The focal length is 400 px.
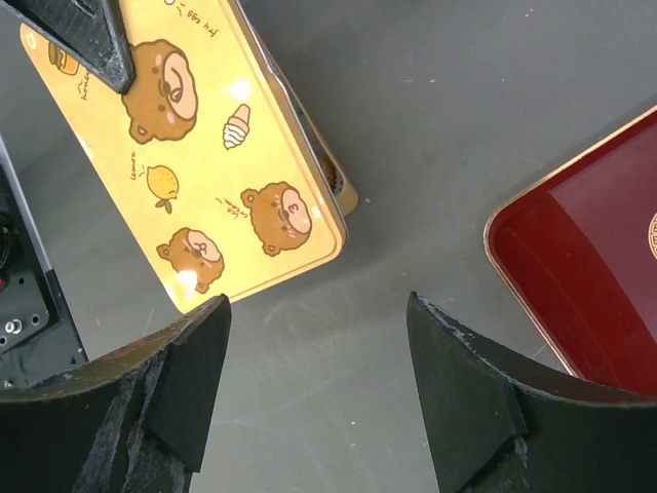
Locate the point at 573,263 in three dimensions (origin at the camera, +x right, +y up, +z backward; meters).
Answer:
(0.169, -0.009, -0.276)

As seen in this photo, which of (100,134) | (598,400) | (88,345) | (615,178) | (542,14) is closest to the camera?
(598,400)

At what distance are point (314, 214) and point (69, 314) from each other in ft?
0.951

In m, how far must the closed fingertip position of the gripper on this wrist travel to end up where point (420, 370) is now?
0.043

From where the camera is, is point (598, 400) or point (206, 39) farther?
point (206, 39)

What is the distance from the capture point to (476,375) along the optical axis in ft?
0.276

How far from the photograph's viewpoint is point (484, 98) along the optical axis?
0.305 metres

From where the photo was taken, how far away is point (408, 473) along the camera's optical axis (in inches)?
11.33

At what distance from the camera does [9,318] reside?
0.368 meters

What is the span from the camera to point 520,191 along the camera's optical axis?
29.2 centimetres

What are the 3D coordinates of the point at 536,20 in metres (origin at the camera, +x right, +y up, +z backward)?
(0.158, 0.175, -0.302)

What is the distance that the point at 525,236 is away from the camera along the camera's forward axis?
0.285 meters

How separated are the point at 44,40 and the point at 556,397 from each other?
27.6 cm

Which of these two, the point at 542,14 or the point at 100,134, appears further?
the point at 542,14

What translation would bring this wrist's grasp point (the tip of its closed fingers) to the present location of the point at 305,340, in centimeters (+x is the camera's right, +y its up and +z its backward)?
(-1.4, -5.1, -16.6)

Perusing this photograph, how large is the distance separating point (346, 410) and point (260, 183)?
0.187m

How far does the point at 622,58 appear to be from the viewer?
286mm

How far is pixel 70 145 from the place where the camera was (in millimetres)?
388

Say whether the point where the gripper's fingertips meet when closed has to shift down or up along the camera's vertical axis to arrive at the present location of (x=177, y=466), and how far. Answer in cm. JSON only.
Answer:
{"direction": "down", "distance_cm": 3.2}

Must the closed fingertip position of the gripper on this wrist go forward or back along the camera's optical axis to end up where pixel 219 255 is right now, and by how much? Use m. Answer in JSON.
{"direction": "forward", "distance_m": 0.080}

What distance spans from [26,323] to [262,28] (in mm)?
342

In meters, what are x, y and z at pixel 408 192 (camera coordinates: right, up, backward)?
(0.061, 0.044, -0.310)

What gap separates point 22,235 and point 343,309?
0.318 metres

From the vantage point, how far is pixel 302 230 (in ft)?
0.704

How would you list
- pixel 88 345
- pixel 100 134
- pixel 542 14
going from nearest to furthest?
pixel 100 134 → pixel 542 14 → pixel 88 345

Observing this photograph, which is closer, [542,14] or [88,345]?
[542,14]

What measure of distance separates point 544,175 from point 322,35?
212mm
